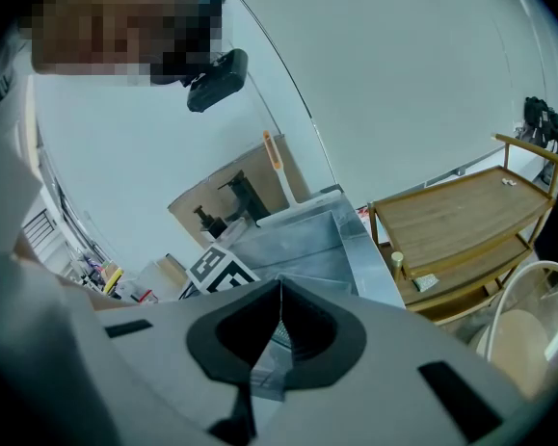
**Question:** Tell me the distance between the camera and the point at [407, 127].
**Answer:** 44.4 centimetres

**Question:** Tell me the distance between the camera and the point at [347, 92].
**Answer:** 41.1 centimetres

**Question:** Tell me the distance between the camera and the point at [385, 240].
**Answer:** 55.0 centimetres

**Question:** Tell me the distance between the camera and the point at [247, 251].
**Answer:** 45.4 centimetres

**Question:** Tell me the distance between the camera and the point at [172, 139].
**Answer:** 41.3 centimetres

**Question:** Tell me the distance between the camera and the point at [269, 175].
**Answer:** 43.6 centimetres

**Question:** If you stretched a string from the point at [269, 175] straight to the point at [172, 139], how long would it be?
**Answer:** 39.3 centimetres

